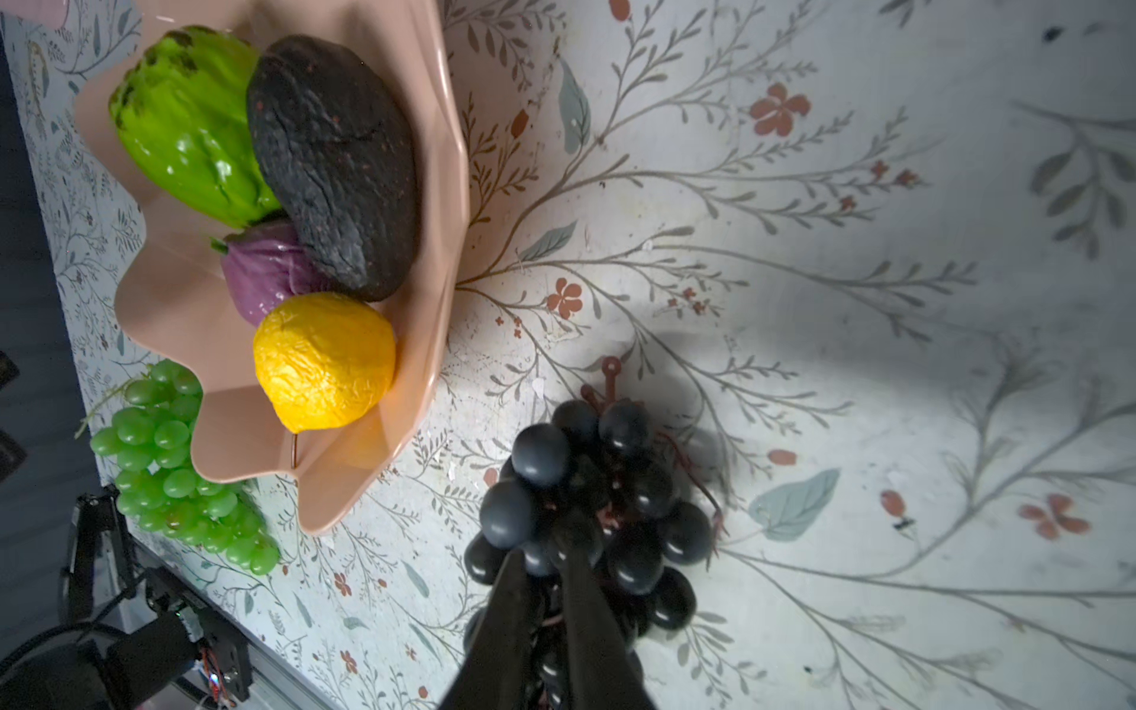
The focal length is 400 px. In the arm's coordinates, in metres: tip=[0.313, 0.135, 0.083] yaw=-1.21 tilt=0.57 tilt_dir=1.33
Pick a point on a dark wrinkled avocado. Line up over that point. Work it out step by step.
Dark wrinkled avocado: at (333, 141)
Spot straight below the gripper: (605, 502)
Error right in the image ≈ -0.098 m
Error up in the image ≈ 0.110 m
Image right, in the arm's axes = (cos(yaw), sin(yaw)) = (cos(-1.21), sin(-1.21)) = (0.353, -0.936)
Image up, in the arm's axes = (-sin(yaw), cos(yaw)) = (0.936, 0.353)
Move = error right × image right + error up × image up = -0.098 × (0.353, -0.936) + 0.110 × (0.936, 0.353) = (0.068, 0.131) m
New position = tip + move = (0.313, 0.135) + (0.068, 0.131) = (0.381, 0.266) m
Length of the move = √(0.068² + 0.131²) = 0.148 m
Lined up before moving (within 0.02 m)? 0.148 ≥ 0.02, so no
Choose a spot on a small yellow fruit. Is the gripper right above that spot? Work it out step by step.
Small yellow fruit: at (325, 341)
Spot straight below the gripper: (605, 502)
Error right in the image ≈ -0.103 m
Error up in the image ≈ 0.044 m
Image right, in the arm's axes = (cos(yaw), sin(yaw)) = (cos(-1.21), sin(-1.21)) = (0.353, -0.936)
Image up, in the arm's axes = (-sin(yaw), cos(yaw)) = (0.936, 0.353)
Move = error right × image right + error up × image up = -0.103 × (0.353, -0.936) + 0.044 × (0.936, 0.353) = (0.005, 0.112) m
New position = tip + move = (0.313, 0.135) + (0.005, 0.112) = (0.318, 0.247) m
Length of the move = √(0.005² + 0.112²) = 0.112 m
Lined up (within 0.02 m)? 0.112 ≥ 0.02, so no
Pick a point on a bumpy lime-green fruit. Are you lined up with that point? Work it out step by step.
Bumpy lime-green fruit: at (179, 114)
Spot straight below the gripper: (605, 502)
Error right in the image ≈ -0.159 m
Error up in the image ≈ 0.122 m
Image right, in the arm's axes = (cos(yaw), sin(yaw)) = (cos(-1.21), sin(-1.21)) = (0.353, -0.936)
Image up, in the arm's axes = (-sin(yaw), cos(yaw)) = (0.936, 0.353)
Move = error right × image right + error up × image up = -0.159 × (0.353, -0.936) + 0.122 × (0.936, 0.353) = (0.058, 0.192) m
New position = tip + move = (0.313, 0.135) + (0.058, 0.192) = (0.371, 0.327) m
Length of the move = √(0.058² + 0.192²) = 0.201 m
Lined up (within 0.02 m)? 0.201 ≥ 0.02, so no
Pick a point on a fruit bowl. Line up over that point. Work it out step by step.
Fruit bowl: at (175, 312)
Spot straight below the gripper: (605, 502)
Error right in the image ≈ -0.248 m
Error up in the image ≈ 0.049 m
Image right, in the arm's axes = (cos(yaw), sin(yaw)) = (cos(-1.21), sin(-1.21)) = (0.353, -0.936)
Image up, in the arm's axes = (-sin(yaw), cos(yaw)) = (0.936, 0.353)
Move = error right × image right + error up × image up = -0.248 × (0.353, -0.936) + 0.049 × (0.936, 0.353) = (-0.042, 0.249) m
New position = tip + move = (0.313, 0.135) + (-0.042, 0.249) = (0.271, 0.384) m
Length of the move = √((-0.042)² + 0.249²) = 0.253 m
Lined up before moving (within 0.02 m)? 0.253 ≥ 0.02, so no
